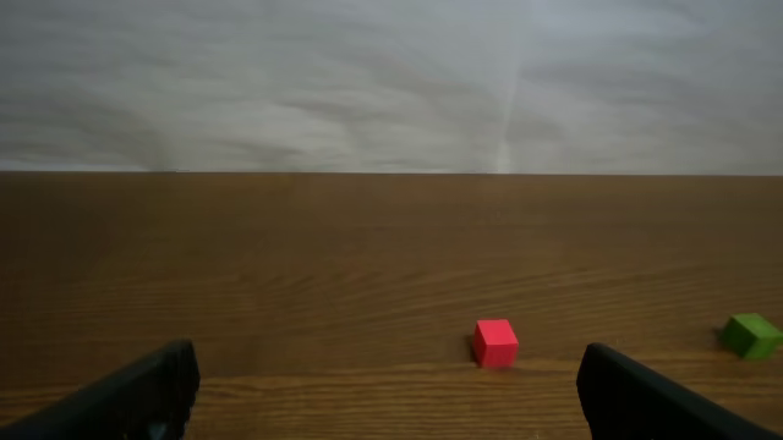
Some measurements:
[request] How far from the camera would you say the small red cube is?
[reply] 303mm
[request] Can the hand, opened 70mm, get around the small red cube?
[reply] Yes
